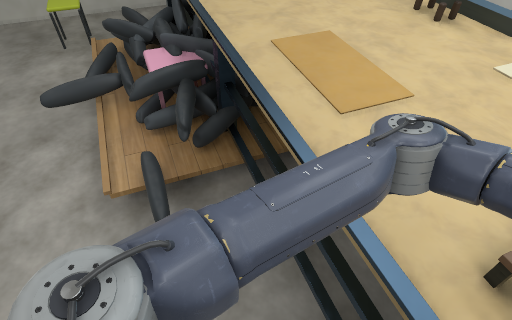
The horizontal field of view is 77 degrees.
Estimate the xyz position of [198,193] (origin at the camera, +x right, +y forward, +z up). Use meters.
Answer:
(-0.364, 2.045, -0.212)

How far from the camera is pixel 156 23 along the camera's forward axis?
8.004 ft

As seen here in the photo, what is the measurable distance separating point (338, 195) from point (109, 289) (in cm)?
25.2

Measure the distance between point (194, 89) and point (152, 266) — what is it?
1.900m

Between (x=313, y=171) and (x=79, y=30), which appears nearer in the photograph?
(x=313, y=171)

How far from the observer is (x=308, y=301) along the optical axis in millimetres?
1575

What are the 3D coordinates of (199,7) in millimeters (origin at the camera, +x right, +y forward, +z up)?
(-330, 1887, 891)

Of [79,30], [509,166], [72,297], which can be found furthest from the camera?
[79,30]

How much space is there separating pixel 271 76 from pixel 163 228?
1153mm

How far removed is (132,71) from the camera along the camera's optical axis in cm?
279.0

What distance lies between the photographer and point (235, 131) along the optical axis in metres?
2.141

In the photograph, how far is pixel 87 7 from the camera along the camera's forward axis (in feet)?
13.230

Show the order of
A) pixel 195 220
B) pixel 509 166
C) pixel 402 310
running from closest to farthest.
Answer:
pixel 195 220 → pixel 509 166 → pixel 402 310

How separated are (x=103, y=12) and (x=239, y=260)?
4.715 m

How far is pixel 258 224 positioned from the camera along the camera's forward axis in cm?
33.8

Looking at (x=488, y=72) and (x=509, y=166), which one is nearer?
(x=509, y=166)

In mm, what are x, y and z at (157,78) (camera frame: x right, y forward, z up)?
(-602, 1974, 498)

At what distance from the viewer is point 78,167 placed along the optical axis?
2193mm

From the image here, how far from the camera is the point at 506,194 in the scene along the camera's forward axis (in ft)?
1.262

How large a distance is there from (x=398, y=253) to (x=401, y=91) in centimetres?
74.6

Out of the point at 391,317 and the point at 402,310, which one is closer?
the point at 402,310

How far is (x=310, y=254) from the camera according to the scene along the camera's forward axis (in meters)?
1.754

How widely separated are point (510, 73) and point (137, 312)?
1725 millimetres
